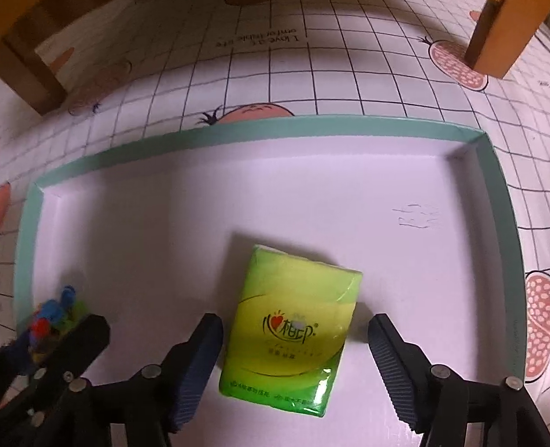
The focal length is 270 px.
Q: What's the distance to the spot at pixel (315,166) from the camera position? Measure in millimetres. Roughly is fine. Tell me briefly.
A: 140 mm, roughly.
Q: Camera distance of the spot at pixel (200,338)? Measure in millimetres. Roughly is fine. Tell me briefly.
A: The depth is 89 mm.
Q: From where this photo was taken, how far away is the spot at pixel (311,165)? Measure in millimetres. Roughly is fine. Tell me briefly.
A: 140 mm from the camera.
